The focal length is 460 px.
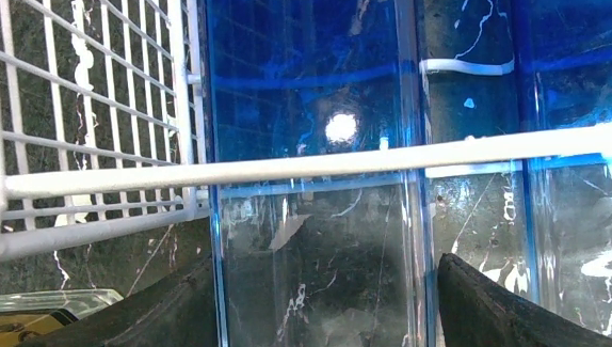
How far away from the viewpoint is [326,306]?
0.18 m

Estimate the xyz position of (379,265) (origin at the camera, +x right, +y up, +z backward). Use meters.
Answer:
(0.030, -0.037, -0.184)

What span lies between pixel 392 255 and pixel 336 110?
6.4cm

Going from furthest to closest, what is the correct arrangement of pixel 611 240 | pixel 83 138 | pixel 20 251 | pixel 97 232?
pixel 83 138 → pixel 611 240 → pixel 97 232 → pixel 20 251

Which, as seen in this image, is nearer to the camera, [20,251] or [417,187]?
[20,251]

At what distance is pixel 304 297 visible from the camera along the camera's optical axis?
184mm

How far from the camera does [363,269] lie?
0.606ft

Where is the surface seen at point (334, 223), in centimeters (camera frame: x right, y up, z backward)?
(1.2, -2.1, -18.7)

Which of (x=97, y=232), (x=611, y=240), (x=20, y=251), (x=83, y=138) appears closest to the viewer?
(x=20, y=251)

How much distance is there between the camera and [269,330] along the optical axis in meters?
0.18

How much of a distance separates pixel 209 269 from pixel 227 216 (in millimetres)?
43

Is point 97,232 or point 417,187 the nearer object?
point 97,232

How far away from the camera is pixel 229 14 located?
182mm

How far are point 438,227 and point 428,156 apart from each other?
0.12 metres

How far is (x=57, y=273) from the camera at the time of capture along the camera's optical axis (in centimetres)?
19.3

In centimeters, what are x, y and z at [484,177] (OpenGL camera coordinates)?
(7.5, -0.2, -18.9)

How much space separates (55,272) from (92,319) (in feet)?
0.39

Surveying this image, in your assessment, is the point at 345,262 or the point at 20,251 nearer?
the point at 20,251

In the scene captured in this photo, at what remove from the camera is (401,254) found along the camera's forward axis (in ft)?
0.60

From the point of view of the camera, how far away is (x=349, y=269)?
18.5cm

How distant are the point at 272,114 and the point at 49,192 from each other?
12.6 centimetres

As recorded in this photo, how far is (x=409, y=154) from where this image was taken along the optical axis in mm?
82

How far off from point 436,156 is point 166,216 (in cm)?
9.0
